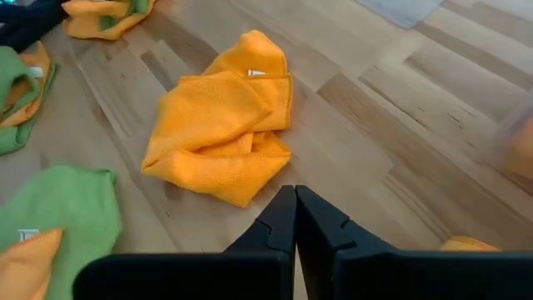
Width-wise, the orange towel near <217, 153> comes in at 14.2 cm.
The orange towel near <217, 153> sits 28.6 cm from the camera.
